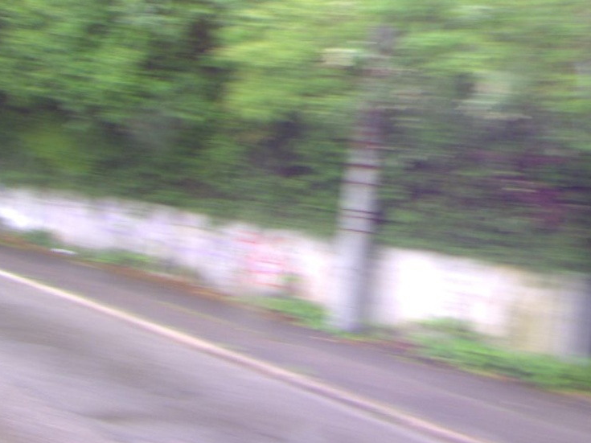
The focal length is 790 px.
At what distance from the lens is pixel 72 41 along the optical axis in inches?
523

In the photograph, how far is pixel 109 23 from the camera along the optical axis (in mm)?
13295

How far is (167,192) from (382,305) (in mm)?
5140

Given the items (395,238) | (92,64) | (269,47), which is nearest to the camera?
(395,238)

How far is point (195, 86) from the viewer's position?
13018mm

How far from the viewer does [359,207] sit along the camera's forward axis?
10.0 m

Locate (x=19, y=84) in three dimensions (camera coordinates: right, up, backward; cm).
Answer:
(-470, 230, -1485)

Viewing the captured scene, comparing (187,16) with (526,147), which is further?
(187,16)

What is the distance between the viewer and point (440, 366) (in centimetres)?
859

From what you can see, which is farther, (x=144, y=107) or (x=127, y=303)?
(x=144, y=107)

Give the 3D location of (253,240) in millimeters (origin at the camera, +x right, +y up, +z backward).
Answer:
(-586, -279, -12140)

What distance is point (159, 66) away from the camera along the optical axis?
42.6ft

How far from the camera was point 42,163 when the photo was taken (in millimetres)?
16713

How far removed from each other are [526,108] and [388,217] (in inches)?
101

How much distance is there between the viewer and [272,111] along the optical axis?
1055cm

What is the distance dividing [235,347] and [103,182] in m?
7.69

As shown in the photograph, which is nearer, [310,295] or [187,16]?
[310,295]

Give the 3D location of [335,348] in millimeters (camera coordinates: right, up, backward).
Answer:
(475, -1399, -9080)

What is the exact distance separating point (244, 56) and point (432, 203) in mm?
3301

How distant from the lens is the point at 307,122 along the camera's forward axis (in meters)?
10.8

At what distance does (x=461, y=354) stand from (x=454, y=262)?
112 cm

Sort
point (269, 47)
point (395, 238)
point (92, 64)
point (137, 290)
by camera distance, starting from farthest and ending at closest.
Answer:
point (92, 64), point (137, 290), point (269, 47), point (395, 238)

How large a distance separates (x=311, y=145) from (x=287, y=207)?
4.90 ft
